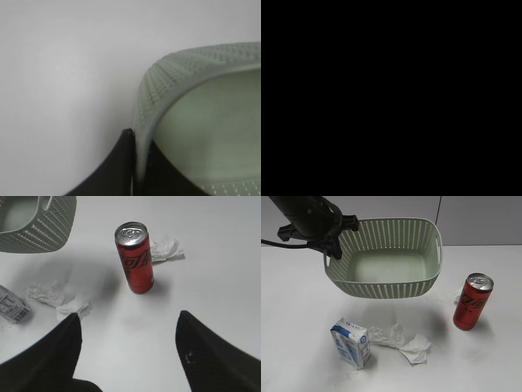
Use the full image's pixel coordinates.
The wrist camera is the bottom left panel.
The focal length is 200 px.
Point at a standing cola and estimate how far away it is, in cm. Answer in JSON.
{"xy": [134, 257], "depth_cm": 32.0}
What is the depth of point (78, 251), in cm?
50.9
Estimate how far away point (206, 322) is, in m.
0.361
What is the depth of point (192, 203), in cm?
54.1
